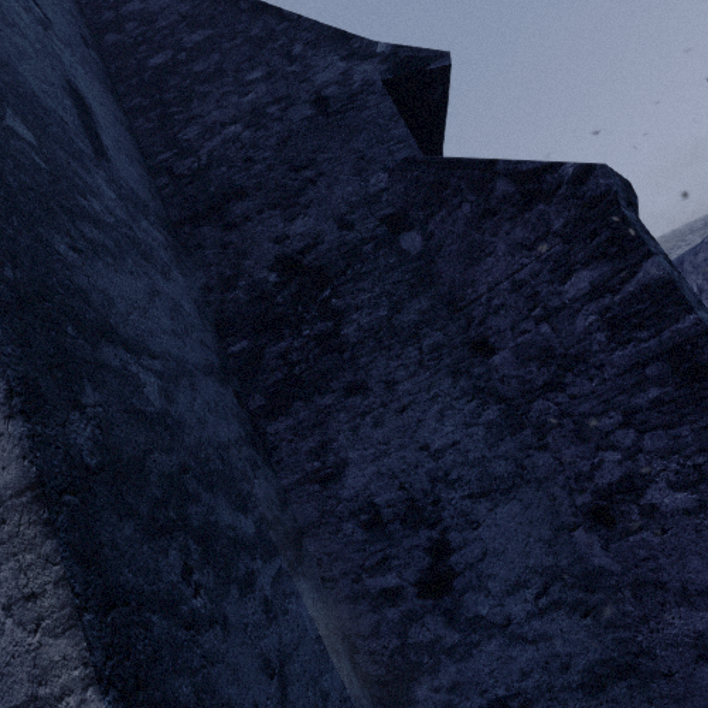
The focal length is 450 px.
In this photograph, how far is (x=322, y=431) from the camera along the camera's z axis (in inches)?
150

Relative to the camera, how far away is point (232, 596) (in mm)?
2165

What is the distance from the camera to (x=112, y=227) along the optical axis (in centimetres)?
303

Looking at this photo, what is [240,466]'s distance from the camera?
10.1ft

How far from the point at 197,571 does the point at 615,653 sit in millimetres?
3049

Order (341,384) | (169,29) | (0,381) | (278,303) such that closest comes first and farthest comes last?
(0,381) → (341,384) → (278,303) → (169,29)

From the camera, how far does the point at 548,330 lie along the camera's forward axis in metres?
3.36

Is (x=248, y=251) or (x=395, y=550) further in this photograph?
(x=248, y=251)

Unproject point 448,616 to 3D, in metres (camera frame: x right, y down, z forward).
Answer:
(0.72, 2.00, 3.32)

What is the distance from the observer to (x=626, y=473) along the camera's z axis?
3.06m

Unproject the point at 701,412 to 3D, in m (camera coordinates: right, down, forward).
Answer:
(2.20, 0.37, 2.75)

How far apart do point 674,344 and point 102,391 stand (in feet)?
10.7

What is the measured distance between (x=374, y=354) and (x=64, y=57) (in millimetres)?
3430

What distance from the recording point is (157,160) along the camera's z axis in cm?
473

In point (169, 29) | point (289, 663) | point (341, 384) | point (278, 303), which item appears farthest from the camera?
point (169, 29)

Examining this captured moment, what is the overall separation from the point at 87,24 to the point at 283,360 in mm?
4381

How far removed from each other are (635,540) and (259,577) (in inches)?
100

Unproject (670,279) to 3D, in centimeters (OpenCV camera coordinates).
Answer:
(201, -47, 281)

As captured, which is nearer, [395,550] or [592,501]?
[592,501]

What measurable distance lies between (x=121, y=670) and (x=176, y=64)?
5.51 metres

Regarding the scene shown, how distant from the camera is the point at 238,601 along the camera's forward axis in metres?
2.19

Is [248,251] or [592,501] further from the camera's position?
[248,251]

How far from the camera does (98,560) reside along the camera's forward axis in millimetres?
1501
